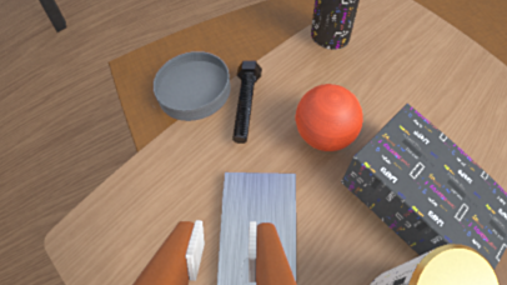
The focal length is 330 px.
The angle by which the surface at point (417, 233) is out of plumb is 0°.
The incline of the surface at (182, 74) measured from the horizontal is 0°.
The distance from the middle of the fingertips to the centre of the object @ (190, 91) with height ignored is 228 mm.
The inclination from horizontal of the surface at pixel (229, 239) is 0°.
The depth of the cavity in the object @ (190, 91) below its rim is 16 mm.
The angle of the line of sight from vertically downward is 30°.
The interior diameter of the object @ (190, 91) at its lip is 86 mm.
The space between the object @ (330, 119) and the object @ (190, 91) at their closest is 84 mm.
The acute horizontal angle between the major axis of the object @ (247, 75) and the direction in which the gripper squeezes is 85°.
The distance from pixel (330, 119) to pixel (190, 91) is 172 mm.
